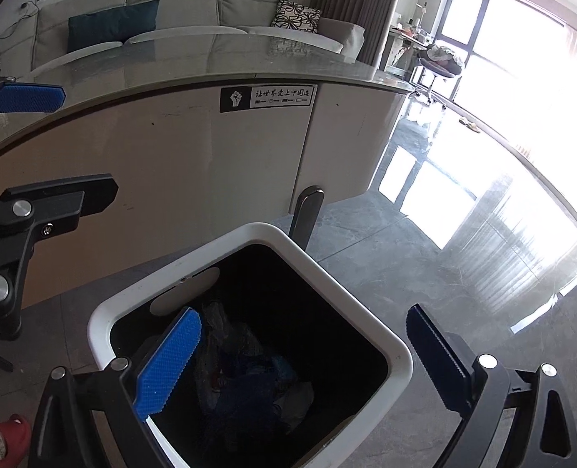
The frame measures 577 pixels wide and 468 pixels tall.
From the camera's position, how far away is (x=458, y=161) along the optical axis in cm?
132.8

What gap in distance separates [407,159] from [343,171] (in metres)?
0.90

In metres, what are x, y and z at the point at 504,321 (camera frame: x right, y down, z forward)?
(0.648, 0.264, 0.532)

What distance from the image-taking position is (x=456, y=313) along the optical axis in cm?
53.9

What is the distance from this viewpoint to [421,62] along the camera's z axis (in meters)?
2.23

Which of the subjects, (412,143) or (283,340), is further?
(412,143)

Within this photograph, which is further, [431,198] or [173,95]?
[431,198]

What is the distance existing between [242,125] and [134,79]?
0.427 feet

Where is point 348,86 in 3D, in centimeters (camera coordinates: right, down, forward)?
(7.3, -19.0, 28.2)

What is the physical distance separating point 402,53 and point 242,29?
2.57 meters

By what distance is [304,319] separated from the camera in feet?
0.76

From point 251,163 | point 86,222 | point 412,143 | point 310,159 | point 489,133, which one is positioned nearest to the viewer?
point 86,222

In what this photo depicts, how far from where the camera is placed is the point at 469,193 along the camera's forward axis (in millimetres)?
1046

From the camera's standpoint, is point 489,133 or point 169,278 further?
point 489,133

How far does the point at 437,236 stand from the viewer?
2.426 ft

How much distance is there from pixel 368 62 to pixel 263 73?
2036mm

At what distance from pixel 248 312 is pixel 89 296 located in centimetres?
39.7

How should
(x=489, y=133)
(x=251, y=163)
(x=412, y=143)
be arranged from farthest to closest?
(x=489, y=133) > (x=412, y=143) > (x=251, y=163)

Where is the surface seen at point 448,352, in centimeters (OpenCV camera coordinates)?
(5.4, 4.1, 6.8)

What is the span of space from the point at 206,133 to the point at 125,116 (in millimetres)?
88

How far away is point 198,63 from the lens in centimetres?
22.6

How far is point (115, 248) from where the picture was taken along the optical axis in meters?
0.27

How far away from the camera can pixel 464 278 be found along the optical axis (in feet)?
2.06
